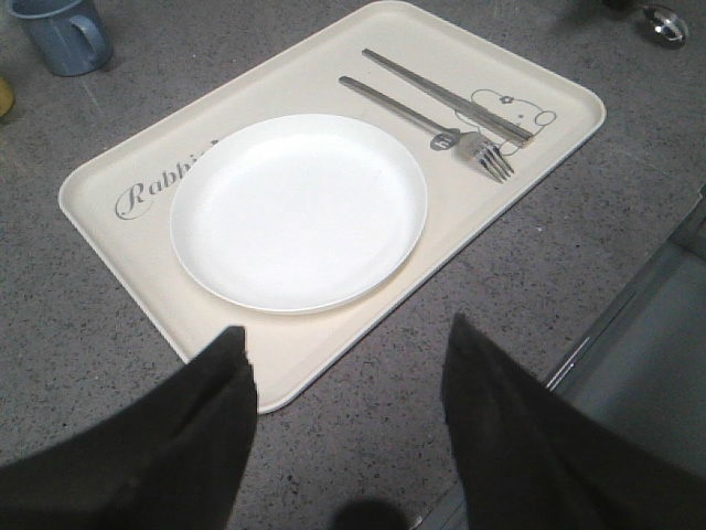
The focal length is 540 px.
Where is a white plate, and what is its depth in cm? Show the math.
Pixel: (300, 212)
Edges: (171, 213), (426, 213)
Size in pixels = 426 - 171 = 255 px
Actual size ≈ 18.2 cm
Distance from the camera = focal length · actual size / size in pixels = 540 · 18.2 / 255 = 38.5 cm
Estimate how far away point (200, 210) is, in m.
0.403
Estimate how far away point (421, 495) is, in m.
0.282
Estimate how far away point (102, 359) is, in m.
0.343
